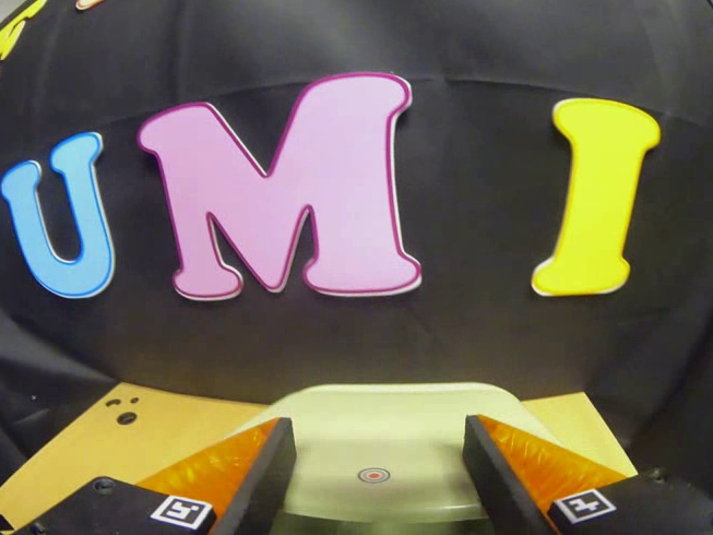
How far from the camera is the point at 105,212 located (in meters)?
0.433

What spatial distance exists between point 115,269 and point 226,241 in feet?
0.767

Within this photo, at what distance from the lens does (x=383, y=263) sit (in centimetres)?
42.4

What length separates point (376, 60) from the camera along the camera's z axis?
31.9 cm

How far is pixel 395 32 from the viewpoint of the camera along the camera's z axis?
11.85 inches

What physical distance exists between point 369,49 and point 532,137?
0.209 m

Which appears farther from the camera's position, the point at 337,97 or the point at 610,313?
the point at 610,313

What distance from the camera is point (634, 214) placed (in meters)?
0.347

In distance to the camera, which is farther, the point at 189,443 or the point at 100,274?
the point at 189,443

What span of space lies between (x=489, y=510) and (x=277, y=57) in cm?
46.0

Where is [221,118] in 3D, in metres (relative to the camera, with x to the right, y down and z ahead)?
(-0.162, -0.201, 0.362)

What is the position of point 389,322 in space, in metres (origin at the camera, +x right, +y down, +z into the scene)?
(0.044, 0.084, 0.469)

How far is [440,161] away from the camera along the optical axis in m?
0.362

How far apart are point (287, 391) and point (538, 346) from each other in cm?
43.2

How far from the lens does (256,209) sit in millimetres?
409

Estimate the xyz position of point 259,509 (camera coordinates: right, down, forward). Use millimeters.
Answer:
(-31, 84, 81)

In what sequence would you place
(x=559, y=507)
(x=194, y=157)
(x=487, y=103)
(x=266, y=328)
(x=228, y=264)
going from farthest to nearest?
(x=266, y=328) → (x=228, y=264) → (x=194, y=157) → (x=487, y=103) → (x=559, y=507)

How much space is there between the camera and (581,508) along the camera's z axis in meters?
0.053

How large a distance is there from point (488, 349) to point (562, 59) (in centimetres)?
45.4

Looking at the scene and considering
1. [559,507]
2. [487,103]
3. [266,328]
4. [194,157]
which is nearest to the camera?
[559,507]

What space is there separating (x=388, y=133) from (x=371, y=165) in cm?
4.4

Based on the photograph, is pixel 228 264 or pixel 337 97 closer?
pixel 337 97

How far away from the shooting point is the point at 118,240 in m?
0.454
